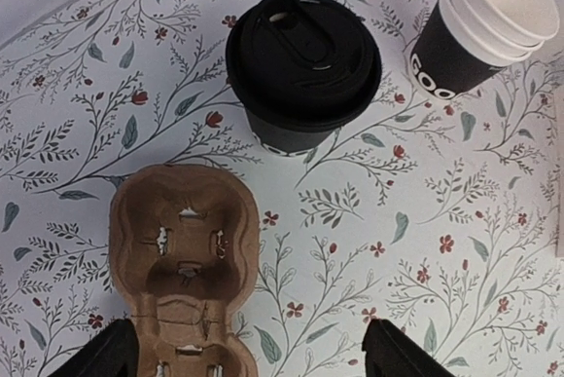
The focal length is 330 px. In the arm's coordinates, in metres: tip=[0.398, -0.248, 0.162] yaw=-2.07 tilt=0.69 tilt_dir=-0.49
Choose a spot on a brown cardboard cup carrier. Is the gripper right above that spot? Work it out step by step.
Brown cardboard cup carrier: pixel (185, 274)
Spot straight below the gripper: (252, 295)
Offset right in the picture ≈ -0.054 m
Offset up in the picture ≈ 0.011 m
Picture right, in the arm's axes = (cos(yaw), sin(yaw)) = (cos(-2.07), sin(-2.07)) = (-0.479, -0.878)
Picture up, in the arm's axes = (-sin(yaw), cos(yaw)) = (0.878, -0.479)
Move = offset right × picture right + offset up × picture up = -0.054 × (-0.479, -0.878) + 0.011 × (0.878, -0.479) = (0.036, 0.042) m
New position = tip + move = (0.398, -0.248) + (0.036, 0.042) = (0.434, -0.206) m
Length of the move = √(0.036² + 0.042²) = 0.055 m
Lined up (within 0.02 m)? 0.055 ≥ 0.02, so no
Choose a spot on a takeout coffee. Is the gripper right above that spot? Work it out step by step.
Takeout coffee: pixel (303, 69)
Spot straight below the gripper: (252, 295)
Offset right in the picture ≈ 0.026 m
Offset up in the picture ≈ 0.117 m
Picture right, in the arm's axes = (cos(yaw), sin(yaw)) = (cos(-2.07), sin(-2.07)) = (-0.479, -0.878)
Picture up, in the arm's axes = (-sin(yaw), cos(yaw)) = (0.878, -0.479)
Move = offset right × picture right + offset up × picture up = 0.026 × (-0.479, -0.878) + 0.117 × (0.878, -0.479) = (0.090, -0.079) m
New position = tip + move = (0.398, -0.248) + (0.090, -0.079) = (0.488, -0.327) m
Length of the move = √(0.090² + (-0.079)²) = 0.120 m
Lined up (within 0.02 m)? 0.120 ≥ 0.02, so no
